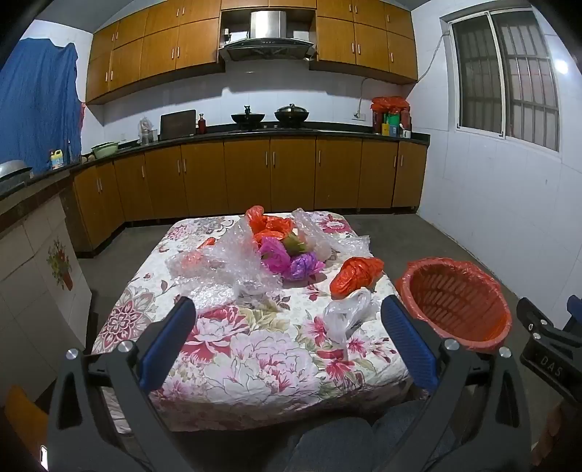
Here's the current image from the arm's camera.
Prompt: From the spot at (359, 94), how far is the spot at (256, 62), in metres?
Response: Approximately 1.154 m

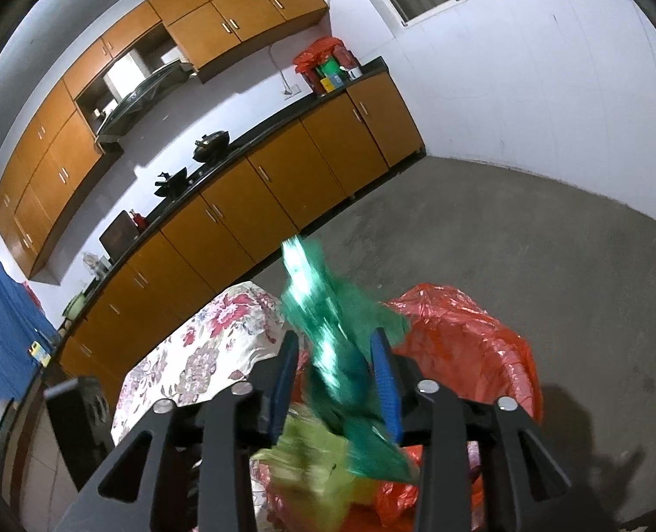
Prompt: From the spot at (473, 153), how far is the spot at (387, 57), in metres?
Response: Approximately 0.886 m

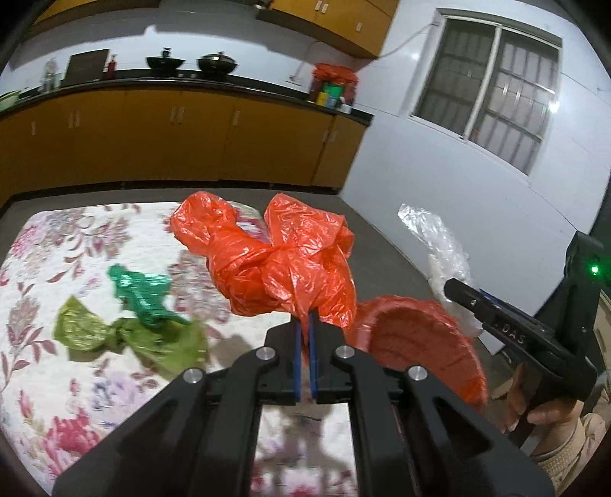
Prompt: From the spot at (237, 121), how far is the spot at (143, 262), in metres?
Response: Approximately 1.410 m

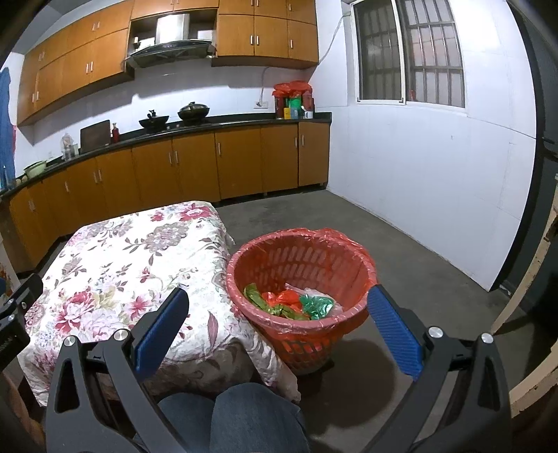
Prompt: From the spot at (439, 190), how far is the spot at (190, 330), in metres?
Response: Approximately 1.489 m

